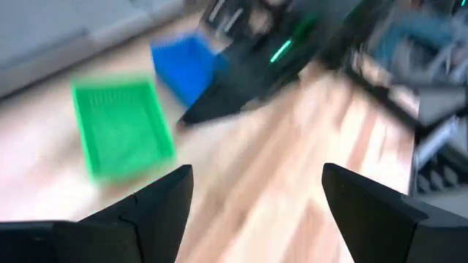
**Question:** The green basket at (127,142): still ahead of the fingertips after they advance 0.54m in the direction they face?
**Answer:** no

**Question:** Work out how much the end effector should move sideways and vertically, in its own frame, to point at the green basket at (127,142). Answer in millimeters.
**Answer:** 193 left and 92 down

